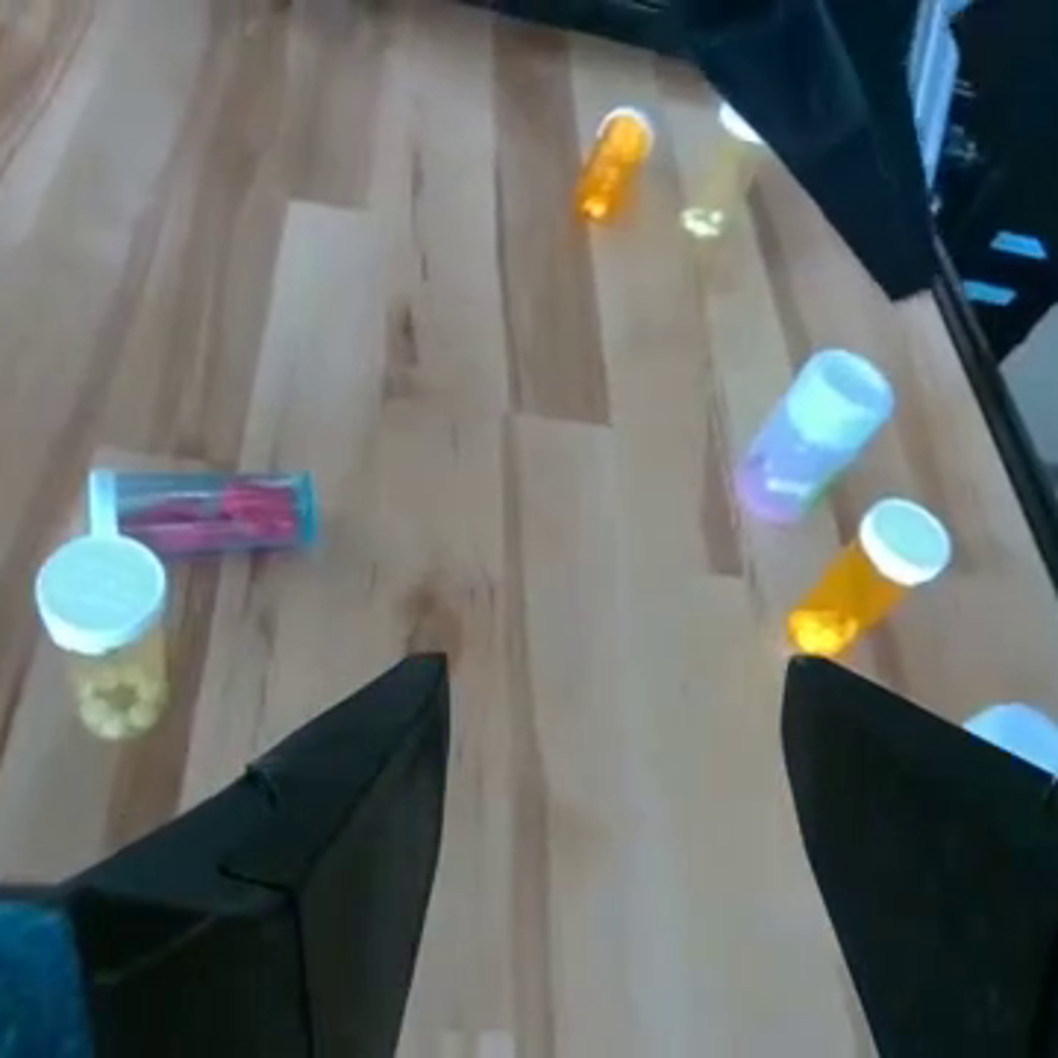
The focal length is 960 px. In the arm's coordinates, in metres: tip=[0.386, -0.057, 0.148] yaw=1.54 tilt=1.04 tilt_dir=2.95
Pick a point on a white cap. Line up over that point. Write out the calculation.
White cap: at (101, 589)
Where the gripper would land: (421, 1015)
Offset right in the picture ≈ -0.087 m
Offset up in the picture ≈ 0.069 m
Picture right, in the arm's axes = (cos(yaw), sin(yaw)) = (cos(1.54), sin(1.54)) = (0.031, 1.000)
Picture up, in the arm's axes = (-sin(yaw), cos(yaw)) = (-1.000, 0.031)
Move = offset right · picture right + offset up · picture up = -0.087 · (0.031, 1.000) + 0.069 · (-1.000, 0.031) = (-0.072, -0.085) m
Target = tip + move = (0.386, -0.057) + (-0.072, -0.085) = (0.314, -0.142) m
Distance to move = √((-0.072)² + (-0.085)²) = 0.111 m
Lined up before the move (within 0.02 m)? 0.111 ≥ 0.02, so no
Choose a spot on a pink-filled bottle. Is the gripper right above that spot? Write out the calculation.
Pink-filled bottle: at (830, 412)
Where the gripper would land: (421, 1015)
Offset right in the picture ≈ 0.116 m
Offset up in the picture ≈ 0.181 m
Picture right, in the arm's axes = (cos(yaw), sin(yaw)) = (cos(1.54), sin(1.54)) = (0.031, 1.000)
Picture up, in the arm's axes = (-sin(yaw), cos(yaw)) = (-1.000, 0.031)
Move = offset right · picture right + offset up · picture up = 0.116 · (0.031, 1.000) + 0.181 · (-1.000, 0.031) = (-0.177, 0.122) m
Target = tip + move = (0.386, -0.057) + (-0.177, 0.122) = (0.209, 0.065) m
Distance to move = √((-0.177)² + 0.122²) = 0.215 m
Lined up (within 0.02 m)? 0.215 ≥ 0.02, so no
